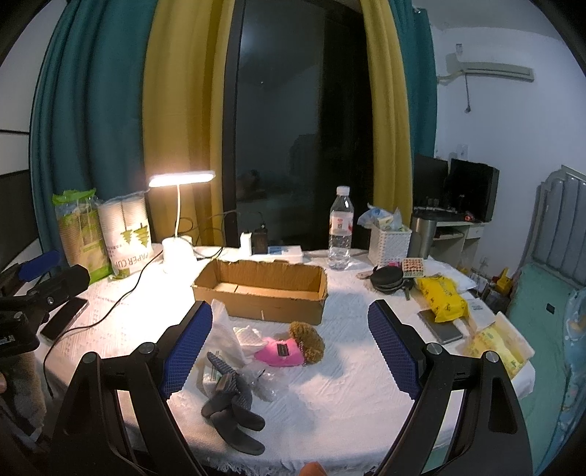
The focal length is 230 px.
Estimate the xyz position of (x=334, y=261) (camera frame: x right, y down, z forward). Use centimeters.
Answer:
(12.3, 6.0, 60.9)

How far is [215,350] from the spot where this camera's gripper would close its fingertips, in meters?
0.225

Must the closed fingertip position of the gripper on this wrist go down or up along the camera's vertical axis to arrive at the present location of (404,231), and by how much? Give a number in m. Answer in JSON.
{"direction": "up", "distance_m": 0.058}

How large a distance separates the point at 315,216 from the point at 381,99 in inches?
28.62

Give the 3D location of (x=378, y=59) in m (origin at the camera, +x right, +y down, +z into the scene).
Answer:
(0.464, -0.934, 0.823)

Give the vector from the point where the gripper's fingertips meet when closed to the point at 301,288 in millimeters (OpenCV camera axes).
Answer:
(27, 75, 380)

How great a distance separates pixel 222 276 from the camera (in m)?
0.527

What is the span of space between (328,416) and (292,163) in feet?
3.413

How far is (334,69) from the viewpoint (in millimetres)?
1007

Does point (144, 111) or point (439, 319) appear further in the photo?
point (144, 111)

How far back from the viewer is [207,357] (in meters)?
0.250

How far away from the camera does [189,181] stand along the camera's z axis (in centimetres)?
46.2

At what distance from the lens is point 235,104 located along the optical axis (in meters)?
0.832

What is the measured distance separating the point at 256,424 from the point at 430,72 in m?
2.083

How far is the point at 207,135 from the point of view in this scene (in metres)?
0.695

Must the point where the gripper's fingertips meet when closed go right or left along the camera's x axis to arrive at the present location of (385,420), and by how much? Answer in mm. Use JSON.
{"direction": "right", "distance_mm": 128}

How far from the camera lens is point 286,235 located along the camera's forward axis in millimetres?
1180

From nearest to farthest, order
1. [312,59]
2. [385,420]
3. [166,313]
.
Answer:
[385,420] → [166,313] → [312,59]

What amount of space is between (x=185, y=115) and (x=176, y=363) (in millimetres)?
768

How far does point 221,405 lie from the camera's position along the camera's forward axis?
21.9 cm

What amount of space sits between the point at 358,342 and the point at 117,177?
34.82 inches

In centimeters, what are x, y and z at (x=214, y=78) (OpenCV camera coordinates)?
(-24.9, -53.3, 57.9)

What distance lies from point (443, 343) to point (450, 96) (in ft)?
7.626

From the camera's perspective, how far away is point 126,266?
0.502 m

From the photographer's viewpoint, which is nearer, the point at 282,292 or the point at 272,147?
the point at 282,292

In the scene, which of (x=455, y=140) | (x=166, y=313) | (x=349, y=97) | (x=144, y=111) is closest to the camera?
(x=166, y=313)

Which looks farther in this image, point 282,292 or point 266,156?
point 266,156
